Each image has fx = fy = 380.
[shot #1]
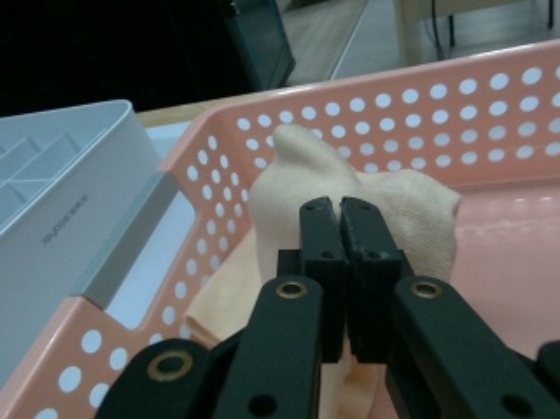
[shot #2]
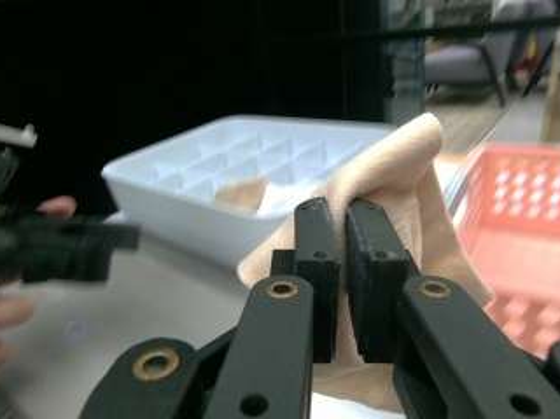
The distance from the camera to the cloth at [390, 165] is 10.7 cm.
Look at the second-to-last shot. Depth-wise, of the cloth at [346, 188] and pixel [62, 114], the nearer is the cloth at [346, 188].
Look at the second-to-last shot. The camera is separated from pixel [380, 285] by 7.4 cm.
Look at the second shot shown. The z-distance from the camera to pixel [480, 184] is 34.1 cm.
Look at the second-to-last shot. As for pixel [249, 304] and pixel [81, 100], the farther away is pixel [81, 100].
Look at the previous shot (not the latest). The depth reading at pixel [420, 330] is 5.9 cm.
